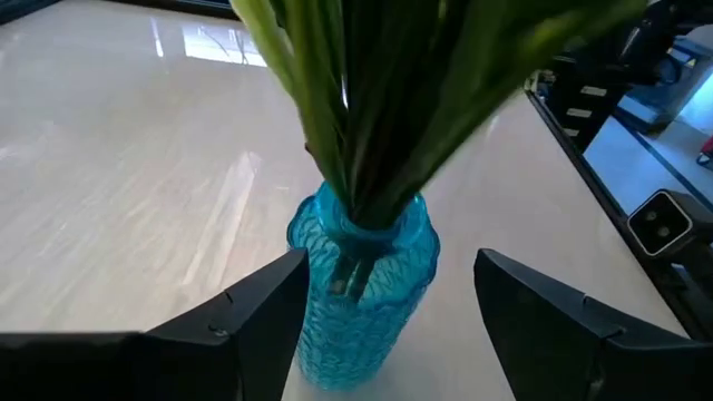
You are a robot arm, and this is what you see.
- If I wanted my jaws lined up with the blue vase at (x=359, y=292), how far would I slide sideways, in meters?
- 0.010m to the left
